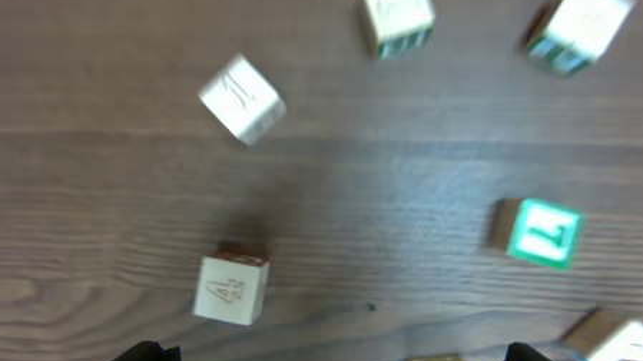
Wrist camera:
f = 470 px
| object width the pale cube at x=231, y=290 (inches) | 1.3 |
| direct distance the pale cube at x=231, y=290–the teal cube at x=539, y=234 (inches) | 6.0 |
